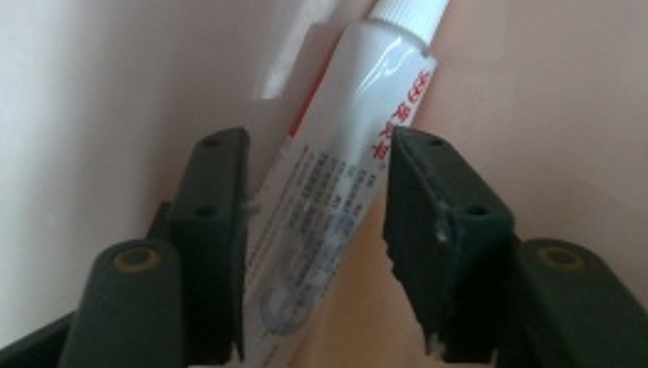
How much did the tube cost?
I can't tell the tube's price from the photo.
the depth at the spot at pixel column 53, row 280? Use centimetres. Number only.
11.6
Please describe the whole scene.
Two dark gripper jaws reach in from the bottom of the view, one on each side of a white tube that lies diagonally. The tube has a ridged white cap, red lettering and smaller dark print. Behind it are smooth, plain surfaces in pale pinkish and greyish tones.
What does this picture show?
It shows a white tube with a white cap and printed text, seen between the two dark jaws of a gripper.
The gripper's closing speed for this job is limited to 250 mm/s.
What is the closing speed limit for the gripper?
250 mm/s
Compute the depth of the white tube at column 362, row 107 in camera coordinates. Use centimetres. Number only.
12.0
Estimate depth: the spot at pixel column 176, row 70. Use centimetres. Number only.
11.6
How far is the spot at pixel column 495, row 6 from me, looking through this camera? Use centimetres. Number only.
11.6
